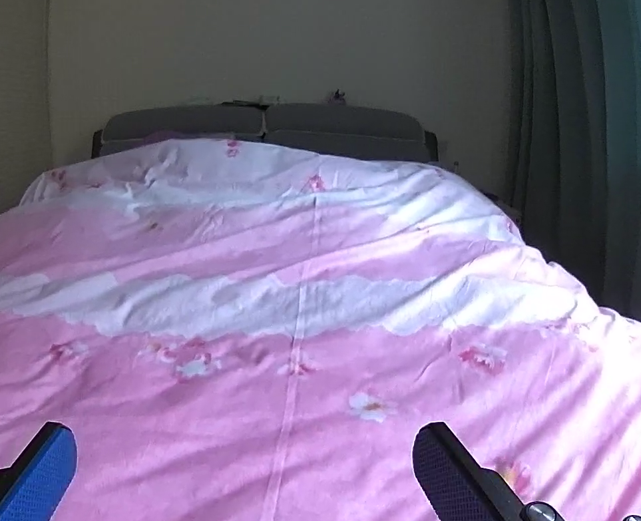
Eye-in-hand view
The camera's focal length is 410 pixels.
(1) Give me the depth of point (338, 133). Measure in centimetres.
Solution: 215.9
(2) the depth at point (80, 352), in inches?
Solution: 19.9
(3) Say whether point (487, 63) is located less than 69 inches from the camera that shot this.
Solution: No
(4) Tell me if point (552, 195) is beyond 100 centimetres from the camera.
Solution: Yes
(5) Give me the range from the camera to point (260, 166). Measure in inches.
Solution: 40.6
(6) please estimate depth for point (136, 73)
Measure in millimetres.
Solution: 2121
